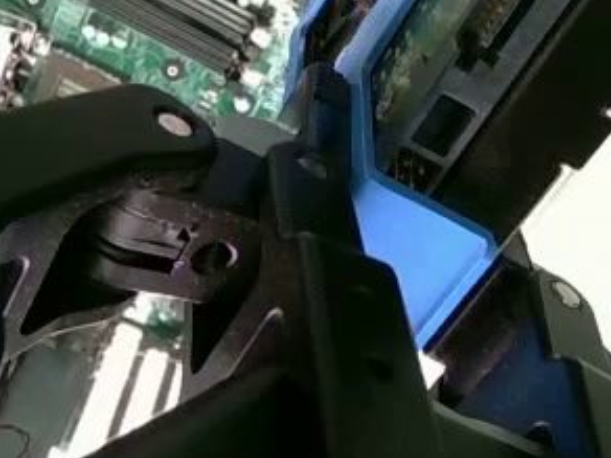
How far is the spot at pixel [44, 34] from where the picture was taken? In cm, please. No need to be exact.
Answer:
Roughly 42 cm from the viewpoint.
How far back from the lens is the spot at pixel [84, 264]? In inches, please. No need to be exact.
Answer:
4 in from the camera.
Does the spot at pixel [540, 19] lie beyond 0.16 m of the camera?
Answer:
no
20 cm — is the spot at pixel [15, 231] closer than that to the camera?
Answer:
yes
